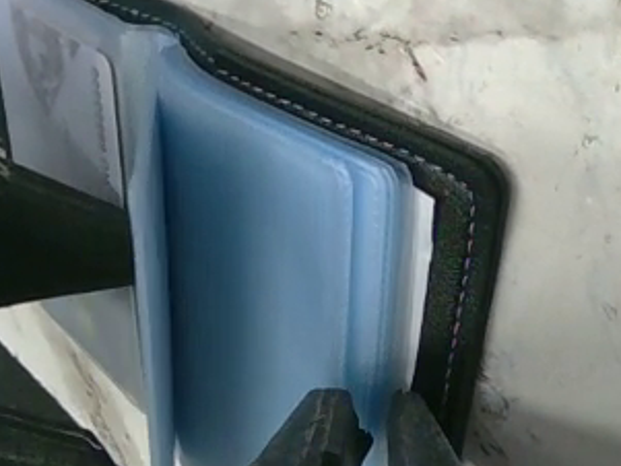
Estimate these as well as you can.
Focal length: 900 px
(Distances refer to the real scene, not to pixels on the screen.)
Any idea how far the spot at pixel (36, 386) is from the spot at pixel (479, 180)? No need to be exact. It comes to 9 in.
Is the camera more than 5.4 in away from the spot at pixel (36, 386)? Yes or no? yes
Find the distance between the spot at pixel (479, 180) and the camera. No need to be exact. 5 in or so.
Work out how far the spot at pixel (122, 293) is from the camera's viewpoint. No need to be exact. The depth is 9 in.
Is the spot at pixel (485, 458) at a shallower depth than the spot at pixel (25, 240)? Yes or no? yes
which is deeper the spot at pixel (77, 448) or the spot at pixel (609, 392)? The more distant is the spot at pixel (77, 448).
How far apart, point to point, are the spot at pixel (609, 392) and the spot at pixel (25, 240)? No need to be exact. ~5 in
